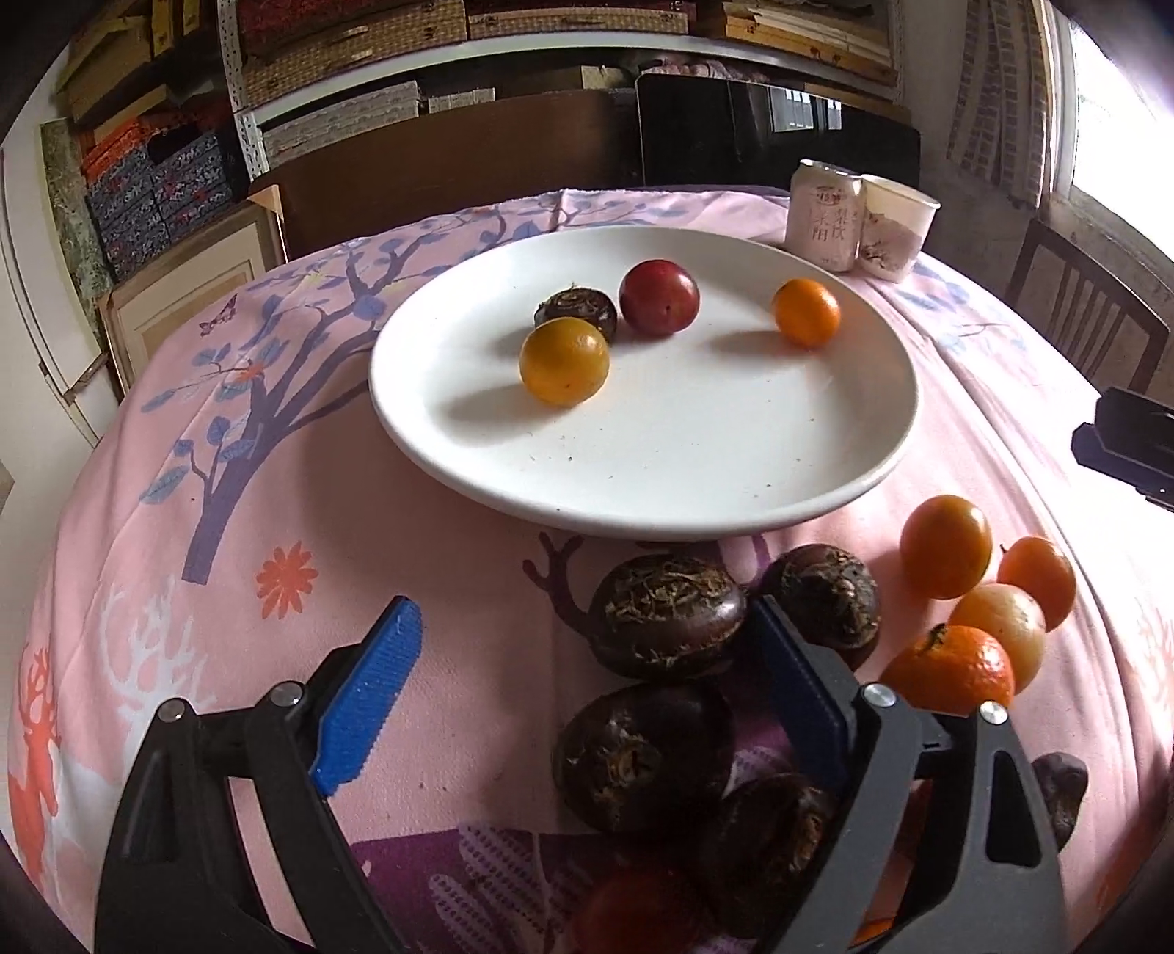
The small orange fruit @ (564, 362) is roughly 4 cm across.
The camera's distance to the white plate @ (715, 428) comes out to 18 cm.
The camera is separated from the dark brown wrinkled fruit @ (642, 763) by 9 cm.
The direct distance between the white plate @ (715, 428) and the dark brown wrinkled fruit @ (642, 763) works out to 13 cm.
